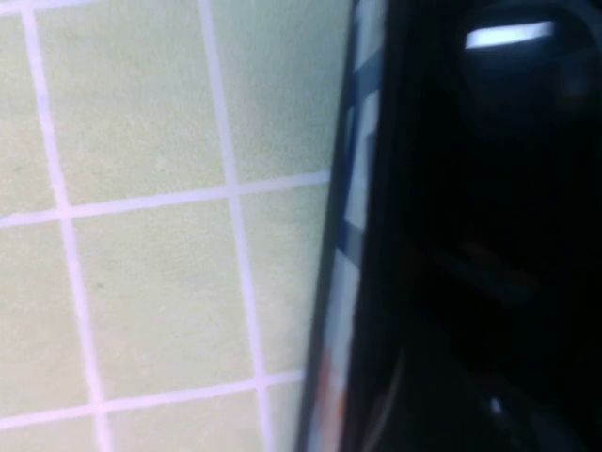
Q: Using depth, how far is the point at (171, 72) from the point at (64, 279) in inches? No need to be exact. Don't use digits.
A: Two inches.
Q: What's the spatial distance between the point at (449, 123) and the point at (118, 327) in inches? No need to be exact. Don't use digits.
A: Four inches.
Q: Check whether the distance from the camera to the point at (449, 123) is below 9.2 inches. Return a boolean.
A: True
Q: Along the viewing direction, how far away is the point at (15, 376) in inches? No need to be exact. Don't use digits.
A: Five inches.
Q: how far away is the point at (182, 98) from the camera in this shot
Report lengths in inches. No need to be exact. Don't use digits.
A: Five inches.
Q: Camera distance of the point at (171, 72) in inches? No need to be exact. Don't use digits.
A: Five inches.
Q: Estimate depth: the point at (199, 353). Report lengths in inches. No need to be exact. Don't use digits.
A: Six inches.
